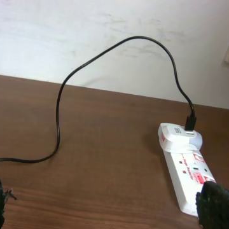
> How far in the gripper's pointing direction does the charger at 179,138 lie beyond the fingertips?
Approx. 23.6 centimeters.
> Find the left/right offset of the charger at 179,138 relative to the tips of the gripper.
13.1 centimeters right.
